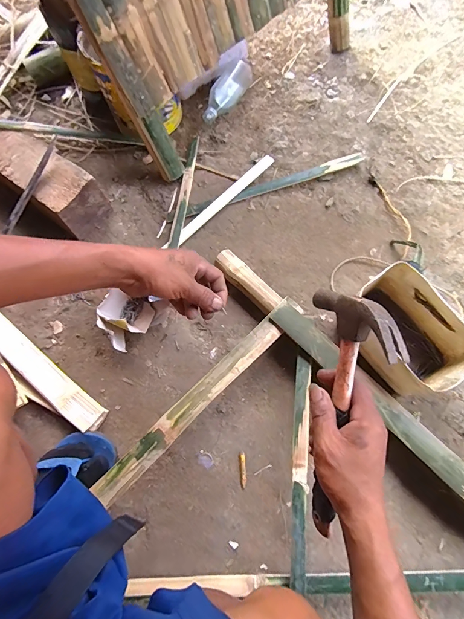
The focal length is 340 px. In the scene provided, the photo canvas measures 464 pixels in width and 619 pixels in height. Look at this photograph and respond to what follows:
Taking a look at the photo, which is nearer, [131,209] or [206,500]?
[206,500]

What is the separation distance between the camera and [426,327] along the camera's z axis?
59.0cm

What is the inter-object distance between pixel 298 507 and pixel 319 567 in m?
0.101

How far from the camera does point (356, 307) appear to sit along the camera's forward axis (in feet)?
1.060

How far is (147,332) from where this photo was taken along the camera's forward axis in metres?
0.667

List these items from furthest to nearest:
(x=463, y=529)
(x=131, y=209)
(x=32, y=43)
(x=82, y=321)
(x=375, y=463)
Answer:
(x=32, y=43)
(x=131, y=209)
(x=82, y=321)
(x=463, y=529)
(x=375, y=463)

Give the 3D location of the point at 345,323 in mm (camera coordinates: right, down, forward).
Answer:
(112, 13, 340)

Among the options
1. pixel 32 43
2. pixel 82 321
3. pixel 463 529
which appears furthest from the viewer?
pixel 32 43

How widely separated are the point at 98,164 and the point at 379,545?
890 millimetres

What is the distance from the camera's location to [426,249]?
0.698 metres

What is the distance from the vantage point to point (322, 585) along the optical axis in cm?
49.0

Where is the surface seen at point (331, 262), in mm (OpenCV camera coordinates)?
(202, -95, 696)

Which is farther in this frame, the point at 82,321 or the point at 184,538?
the point at 82,321

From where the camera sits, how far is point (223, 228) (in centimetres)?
73.4

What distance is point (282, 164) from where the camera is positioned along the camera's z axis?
785mm

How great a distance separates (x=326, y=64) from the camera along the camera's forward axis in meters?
0.892

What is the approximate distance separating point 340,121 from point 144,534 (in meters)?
0.935

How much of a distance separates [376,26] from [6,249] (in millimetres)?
1122

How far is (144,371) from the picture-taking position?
64.5cm

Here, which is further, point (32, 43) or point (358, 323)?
point (32, 43)

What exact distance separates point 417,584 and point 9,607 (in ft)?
1.671

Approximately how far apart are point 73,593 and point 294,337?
42.1cm

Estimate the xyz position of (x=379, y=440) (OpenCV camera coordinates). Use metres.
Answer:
(0.135, 0.121, 0.317)
